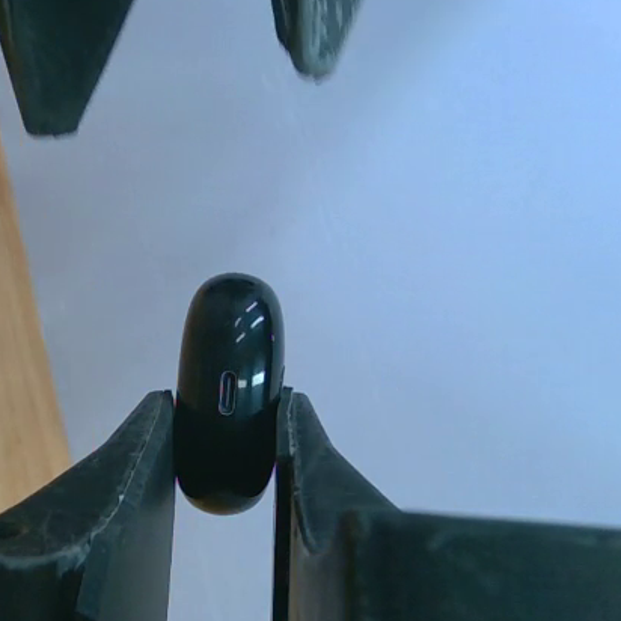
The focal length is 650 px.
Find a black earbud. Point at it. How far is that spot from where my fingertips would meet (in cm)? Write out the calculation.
Where the fingertips would meet: at (216, 414), depth ≈ 14.9 cm
Black earbud: at (232, 335), depth ≈ 13.0 cm
Forward = object depth − fingertip depth = 13.0 − 14.9 = -1.9 cm
Right of the fingertips ≈ 0.4 cm
Down from the fingertips ≈ -1.8 cm
Total distance = √(forward² + right² + down²) = √((-1.9)² + 0.4² + (-1.8)²) = 2.6 cm
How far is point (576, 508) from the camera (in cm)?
39.3
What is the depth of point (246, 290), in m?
0.137
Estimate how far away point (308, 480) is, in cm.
9.2
